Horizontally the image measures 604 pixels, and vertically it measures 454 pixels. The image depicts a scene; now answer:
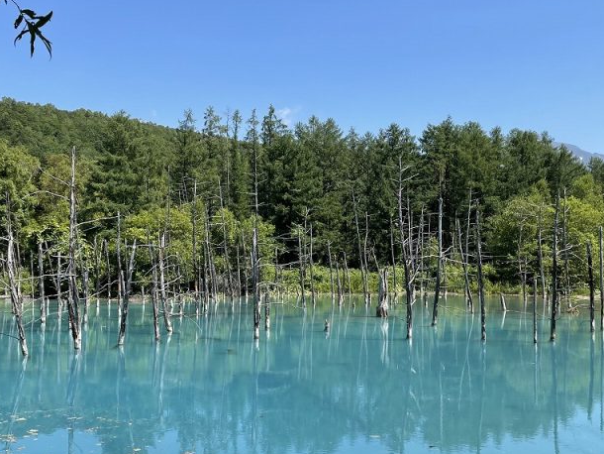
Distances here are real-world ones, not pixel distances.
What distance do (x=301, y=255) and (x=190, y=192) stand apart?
20298 millimetres

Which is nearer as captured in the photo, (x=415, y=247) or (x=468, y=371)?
(x=468, y=371)

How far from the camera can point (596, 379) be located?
17028 mm

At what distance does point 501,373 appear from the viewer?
1796 cm

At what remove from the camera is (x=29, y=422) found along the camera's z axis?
12.2 m

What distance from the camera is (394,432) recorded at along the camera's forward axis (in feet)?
38.9

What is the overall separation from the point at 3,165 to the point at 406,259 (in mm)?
33293

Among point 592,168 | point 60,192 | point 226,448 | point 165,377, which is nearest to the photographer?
point 226,448

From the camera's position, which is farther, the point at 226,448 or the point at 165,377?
the point at 165,377

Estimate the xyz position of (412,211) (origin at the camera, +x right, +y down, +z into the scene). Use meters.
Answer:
(8.62, -1.16, 50.01)

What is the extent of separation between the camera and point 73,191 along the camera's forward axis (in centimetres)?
1867

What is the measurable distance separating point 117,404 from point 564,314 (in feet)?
86.5

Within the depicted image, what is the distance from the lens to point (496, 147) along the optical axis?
2186 inches

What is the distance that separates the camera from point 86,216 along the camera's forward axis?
141ft

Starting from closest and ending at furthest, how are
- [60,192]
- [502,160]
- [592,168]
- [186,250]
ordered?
1. [186,250]
2. [60,192]
3. [502,160]
4. [592,168]

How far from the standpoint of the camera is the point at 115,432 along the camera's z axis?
11.7 m

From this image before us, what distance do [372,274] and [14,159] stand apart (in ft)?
88.8

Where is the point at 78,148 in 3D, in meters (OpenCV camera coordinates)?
(-23.83, -8.34, 67.87)

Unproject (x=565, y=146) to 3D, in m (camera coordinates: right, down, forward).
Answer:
(23.58, -7.16, 57.72)

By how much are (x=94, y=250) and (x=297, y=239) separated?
600 inches

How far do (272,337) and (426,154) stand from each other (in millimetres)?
34426

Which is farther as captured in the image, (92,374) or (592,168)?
(592,168)

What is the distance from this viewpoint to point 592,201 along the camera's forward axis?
49.2 metres
